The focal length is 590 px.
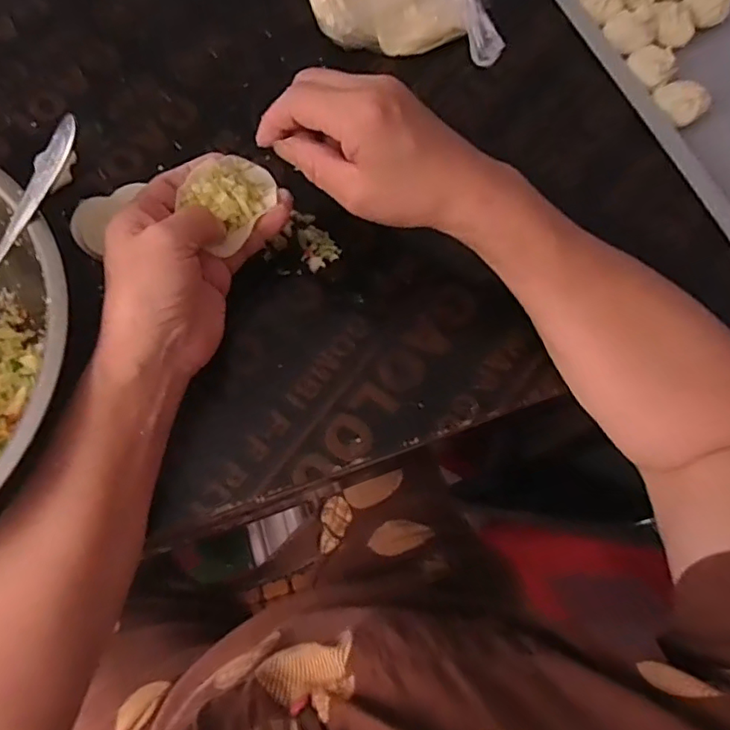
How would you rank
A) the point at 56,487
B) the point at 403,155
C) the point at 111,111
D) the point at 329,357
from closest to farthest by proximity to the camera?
the point at 56,487
the point at 403,155
the point at 329,357
the point at 111,111

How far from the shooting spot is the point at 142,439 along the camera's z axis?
28.8 centimetres

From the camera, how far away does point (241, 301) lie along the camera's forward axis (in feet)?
1.215

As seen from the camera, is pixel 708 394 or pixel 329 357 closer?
pixel 708 394

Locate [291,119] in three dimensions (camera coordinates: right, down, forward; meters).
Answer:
(-0.041, -0.134, 0.313)

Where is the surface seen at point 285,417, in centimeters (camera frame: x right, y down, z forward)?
(-4.9, 3.1, 35.2)

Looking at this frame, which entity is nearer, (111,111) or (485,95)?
(111,111)

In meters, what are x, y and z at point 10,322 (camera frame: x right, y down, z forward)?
(-0.223, -0.027, 0.342)

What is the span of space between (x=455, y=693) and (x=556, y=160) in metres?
0.343

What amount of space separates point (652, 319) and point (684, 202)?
138mm

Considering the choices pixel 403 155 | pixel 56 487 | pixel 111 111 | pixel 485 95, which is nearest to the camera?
pixel 56 487

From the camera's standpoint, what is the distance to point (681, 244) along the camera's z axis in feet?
1.352

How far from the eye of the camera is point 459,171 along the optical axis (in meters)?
0.317

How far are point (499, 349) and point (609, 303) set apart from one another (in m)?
0.072

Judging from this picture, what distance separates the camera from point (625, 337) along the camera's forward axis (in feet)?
1.075

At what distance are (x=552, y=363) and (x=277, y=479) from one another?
180mm

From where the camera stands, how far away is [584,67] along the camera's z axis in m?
0.450

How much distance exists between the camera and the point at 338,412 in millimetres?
356

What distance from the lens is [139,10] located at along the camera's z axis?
0.433 meters

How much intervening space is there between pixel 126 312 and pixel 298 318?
4.80 inches

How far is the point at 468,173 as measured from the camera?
318 millimetres

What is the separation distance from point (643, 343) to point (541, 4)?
307 mm

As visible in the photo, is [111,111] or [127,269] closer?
[127,269]
